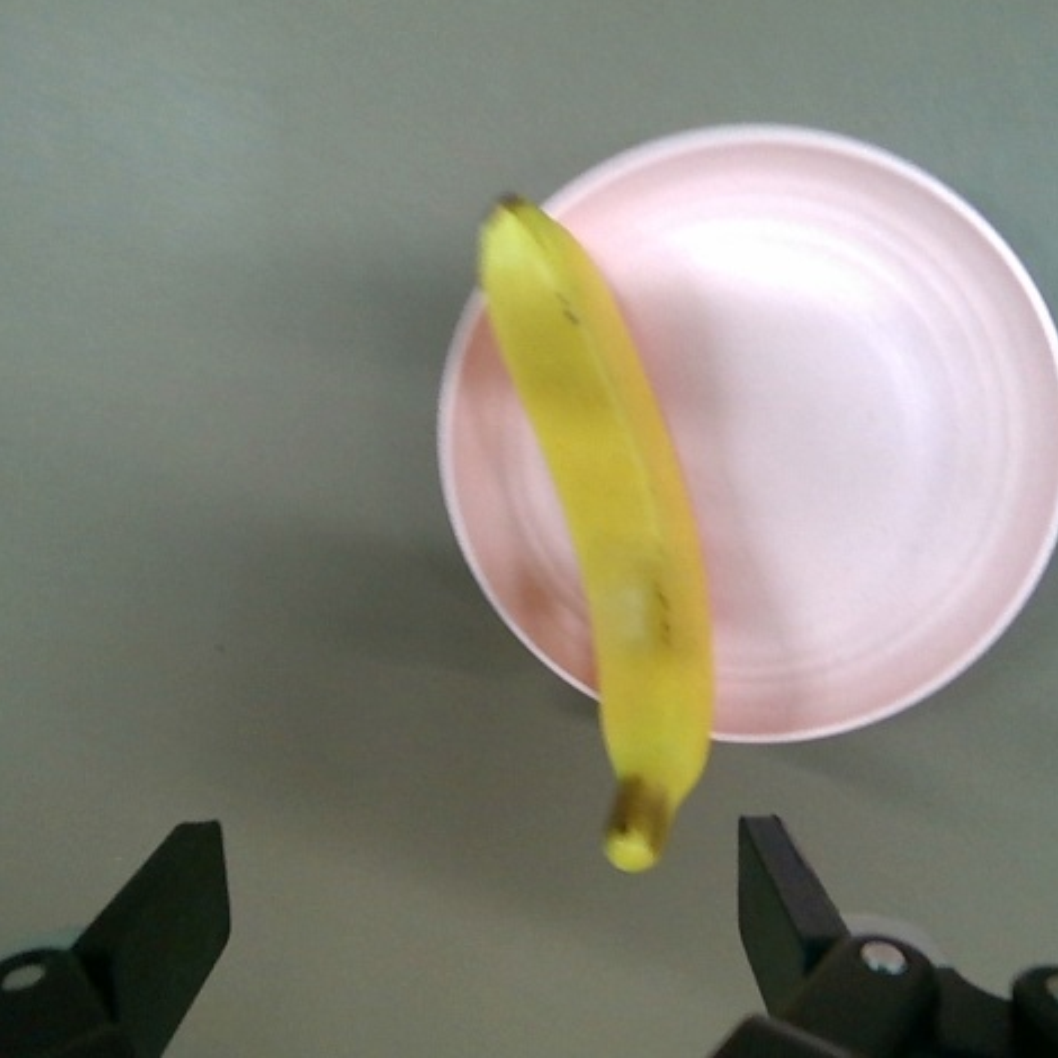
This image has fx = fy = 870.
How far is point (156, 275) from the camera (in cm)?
35.6
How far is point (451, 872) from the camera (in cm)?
38.2
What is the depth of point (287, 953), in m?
0.42
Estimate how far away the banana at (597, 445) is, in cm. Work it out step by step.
True span ≈ 18.4 cm
Edge pixels: (546, 215), (677, 807)
Span in the image = √((677 - 546)² + (807 - 215)²) = 606 px
Distance = focal length × true span / span in the image = 870 × 18.4 / 606 = 26.4 cm
